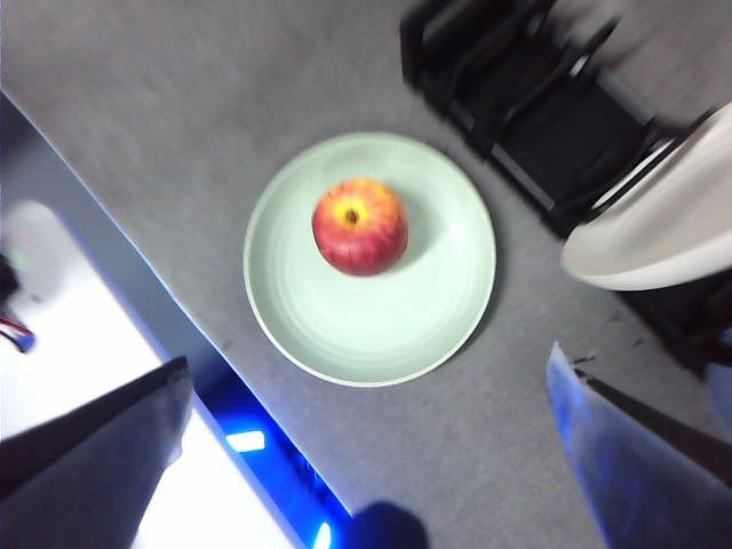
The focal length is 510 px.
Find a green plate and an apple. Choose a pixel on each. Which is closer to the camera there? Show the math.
Green plate: pixel (378, 331), depth ≈ 42.3 cm
Apple: pixel (359, 217), depth ≈ 36.7 cm
Comparison: 36.7 < 42.3
Answer: apple
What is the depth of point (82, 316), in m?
0.45
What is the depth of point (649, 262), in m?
0.28
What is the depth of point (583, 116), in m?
0.42
